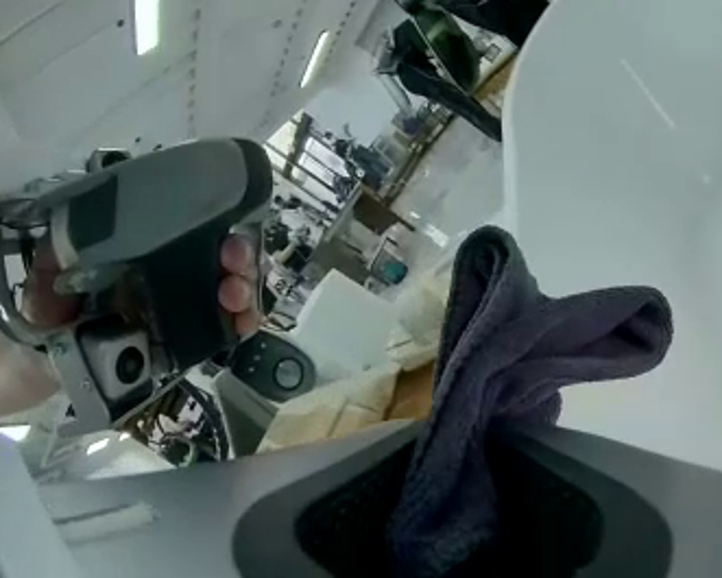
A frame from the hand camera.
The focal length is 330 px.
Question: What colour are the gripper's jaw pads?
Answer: Black

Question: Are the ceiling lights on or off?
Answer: On

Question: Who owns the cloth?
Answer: Can't tell from the photo

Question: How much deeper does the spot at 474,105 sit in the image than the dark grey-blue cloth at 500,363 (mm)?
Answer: 2355

